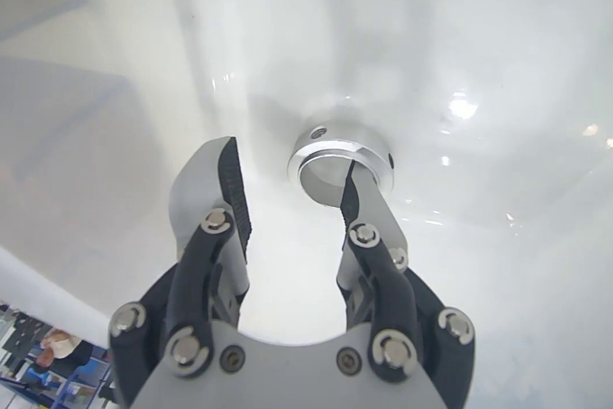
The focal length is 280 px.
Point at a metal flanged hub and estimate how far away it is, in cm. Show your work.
Pixel: (324, 152)
Endpoints: (288, 176), (388, 149)
Size in the image = sqrt((388 - 288)^2 + (176 - 149)^2) = 104 px
Physical size ≈ 4.7 cm
Depth = focal length * physical size / size in the image = 280 * 4.7 / 104 = 12.7 cm
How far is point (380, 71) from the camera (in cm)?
10.2
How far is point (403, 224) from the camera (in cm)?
16.1
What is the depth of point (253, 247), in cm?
23.7
